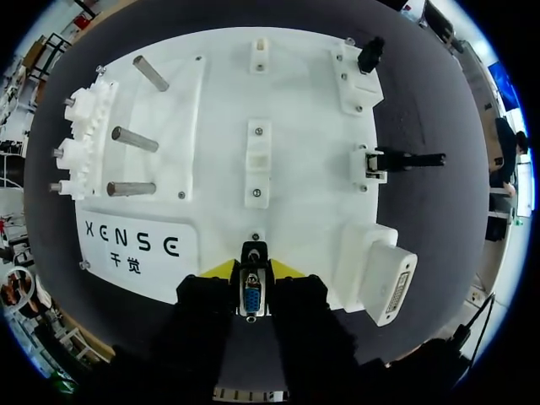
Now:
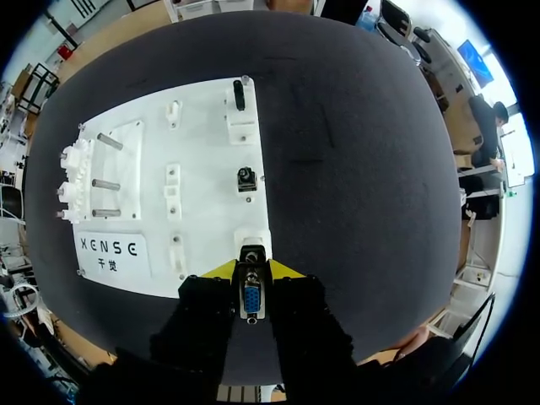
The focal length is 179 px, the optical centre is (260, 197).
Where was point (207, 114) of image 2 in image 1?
[309, 67]
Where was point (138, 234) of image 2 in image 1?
[185, 225]
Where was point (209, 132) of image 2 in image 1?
[314, 89]
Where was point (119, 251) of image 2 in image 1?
[147, 246]
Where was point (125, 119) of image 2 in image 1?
[172, 55]
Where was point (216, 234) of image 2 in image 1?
[317, 231]
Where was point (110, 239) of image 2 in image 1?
[133, 227]
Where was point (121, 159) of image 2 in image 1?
[163, 104]
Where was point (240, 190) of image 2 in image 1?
[367, 174]
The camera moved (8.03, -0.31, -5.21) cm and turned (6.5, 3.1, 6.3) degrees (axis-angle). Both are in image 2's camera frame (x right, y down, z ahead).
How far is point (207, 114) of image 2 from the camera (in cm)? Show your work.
Same point in image 1: (309, 67)
Lens distortion: too large to triangulate
Estimated depth ≈ 17.7 cm
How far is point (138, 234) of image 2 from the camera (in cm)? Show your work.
Same point in image 1: (185, 225)
Lens distortion: too large to triangulate
Estimated depth ≈ 16.4 cm
